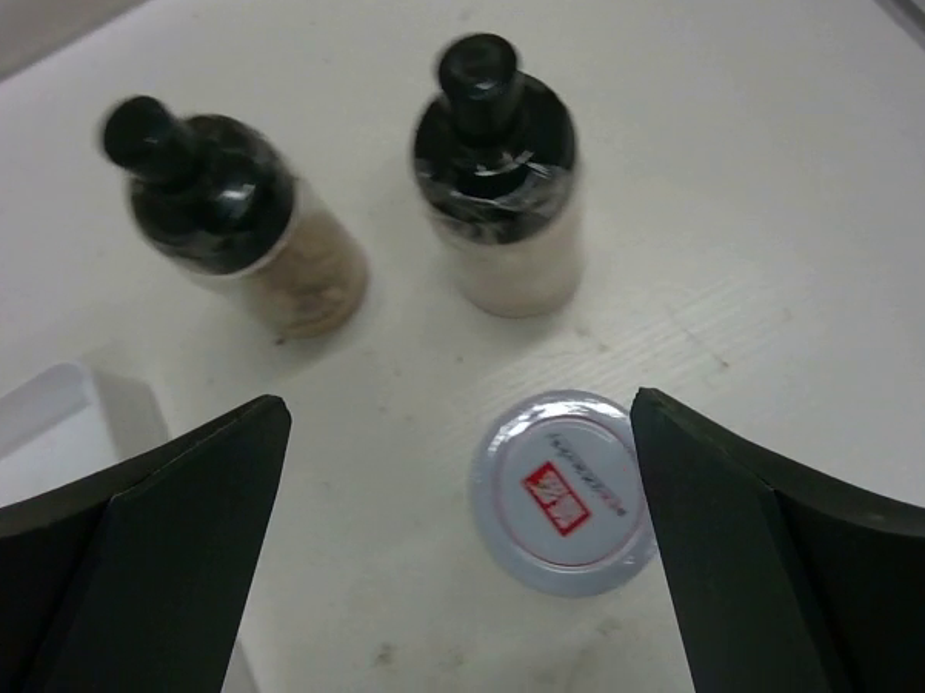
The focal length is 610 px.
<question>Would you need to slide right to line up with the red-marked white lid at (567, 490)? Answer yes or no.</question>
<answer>Yes.</answer>
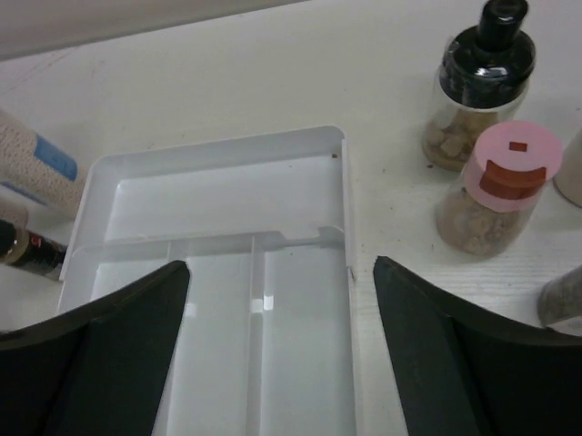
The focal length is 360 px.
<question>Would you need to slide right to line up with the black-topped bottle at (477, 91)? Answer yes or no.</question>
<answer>Yes.</answer>
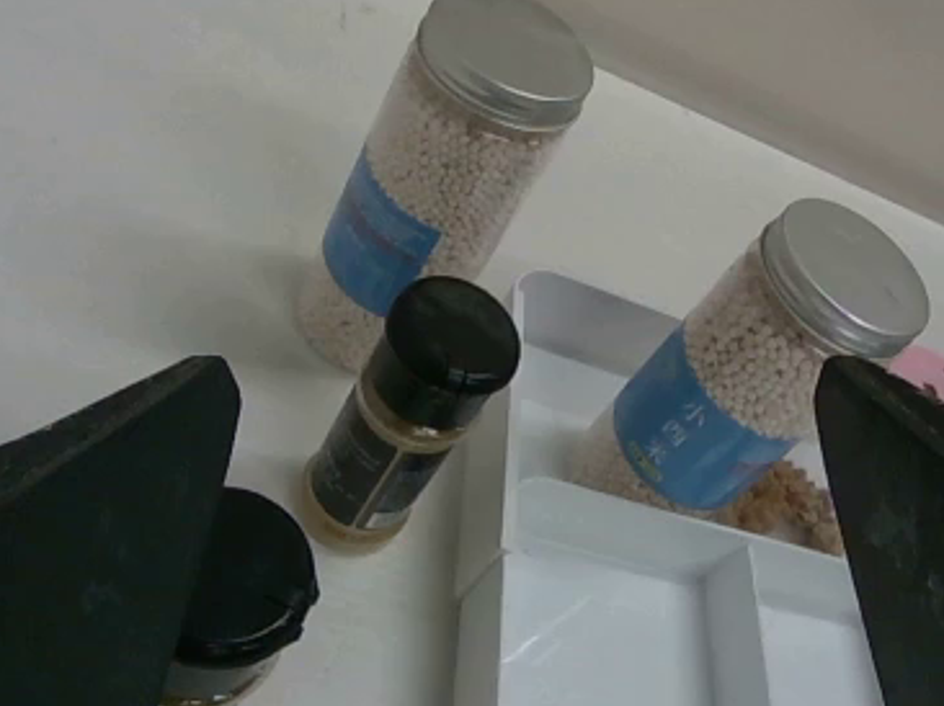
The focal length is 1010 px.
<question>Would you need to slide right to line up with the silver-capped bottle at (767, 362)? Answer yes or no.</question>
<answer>Yes.</answer>
